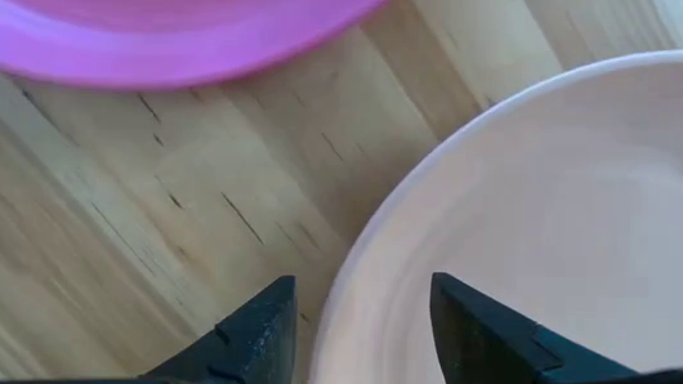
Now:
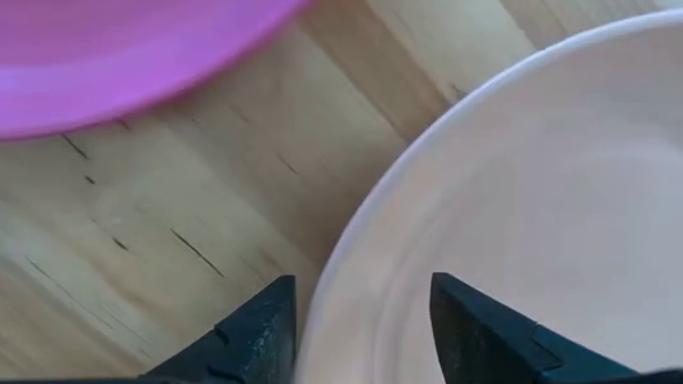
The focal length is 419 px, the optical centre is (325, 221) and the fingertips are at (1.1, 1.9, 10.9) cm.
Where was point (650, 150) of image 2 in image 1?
[654, 173]
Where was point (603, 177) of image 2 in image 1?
[613, 192]
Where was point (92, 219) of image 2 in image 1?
[154, 175]
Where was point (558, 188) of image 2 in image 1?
[571, 197]
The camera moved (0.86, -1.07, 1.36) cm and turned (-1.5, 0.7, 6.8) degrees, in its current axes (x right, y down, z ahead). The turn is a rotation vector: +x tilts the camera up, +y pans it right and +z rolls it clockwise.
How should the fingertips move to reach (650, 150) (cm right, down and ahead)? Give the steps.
Same point in image 1: (654, 173)
Lens distortion: small
Corrected for the turn = (654, 173) rotated by (1.5, -0.7, -6.8) degrees = (639, 124)
Shift in y = 124 − 150 = -26 px
Pixels from centre = 124 − 221 = -97 px
Depth = (focal length × move down − pixels from centre × move ahead) / shift = (419 × (-1.07) − (-97) × 1.36) / (-26) = (-448.33 − (-131.92)) / (-26) = -316.41 / (-26) = 12.2 cm
Right of the camera = (x − centre x) × depth / focal length = (650 − 325) × 12.2 / 419 = 9.5 cm
Down from the camera = (y − centre y) × depth / focal length = (150 − 221) × 12.2 / 419 = -2.1 cm
Offset = (right, down, depth) − fingertips = (9.5, -2.1, 12.2) − (1.1, 1.9, 10.9) = (8.4, -4.0, 1.3) cm
Between the fingers? no
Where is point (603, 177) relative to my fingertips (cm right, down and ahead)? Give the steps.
Same point in image 1: (613, 192)
Lens distortion: small
Corrected for the turn = (613, 192) rotated by (1.5, -0.7, -6.8) degrees = (600, 148)
Shift in y = 148 − 177 = -29 px
Pixels from centre = 148 − 221 = -73 px
Depth = (focal length × move down − pixels from centre × move ahead) / shift = (419 × (-1.07) − (-73) × 1.36) / (-29) = (-448.33 − (-99.28)) / (-29) = -349.05 / (-29) = 12.0 cm
Right of the camera = (x − centre x) × depth / focal length = (603 − 325) × 12.0 / 419 = 8.0 cm
Down from the camera = (y − centre y) × depth / focal length = (177 − 221) × 12.0 / 419 = -1.3 cm
Offset = (right, down, depth) − fingertips = (8.0, -1.3, 12.0) − (1.1, 1.9, 10.9) = (6.9, -3.2, 1.1) cm
Between the fingers? no
